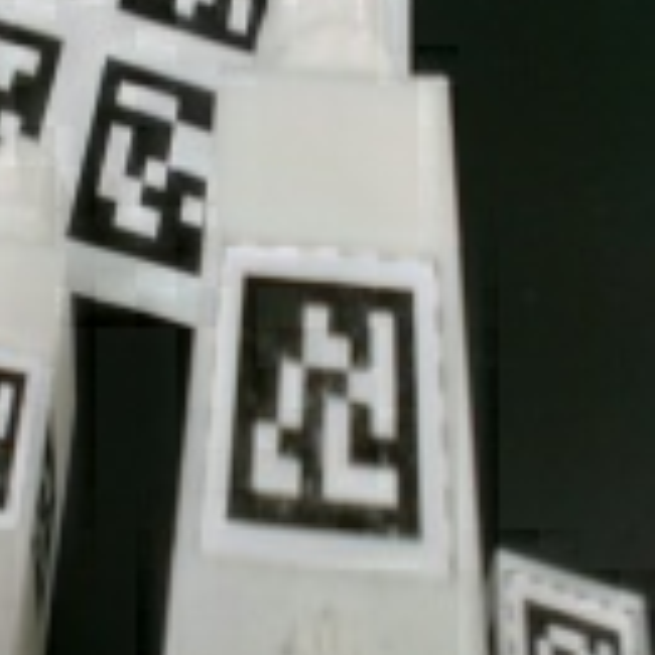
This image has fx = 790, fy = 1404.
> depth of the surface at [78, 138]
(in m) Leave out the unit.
0.229
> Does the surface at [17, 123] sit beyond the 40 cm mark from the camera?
No
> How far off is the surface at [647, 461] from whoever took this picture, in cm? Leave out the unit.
22.5
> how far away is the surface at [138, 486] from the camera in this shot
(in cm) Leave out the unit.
18.8
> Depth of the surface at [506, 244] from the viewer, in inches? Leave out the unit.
9.8
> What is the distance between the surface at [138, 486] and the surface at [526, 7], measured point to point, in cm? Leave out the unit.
18.8
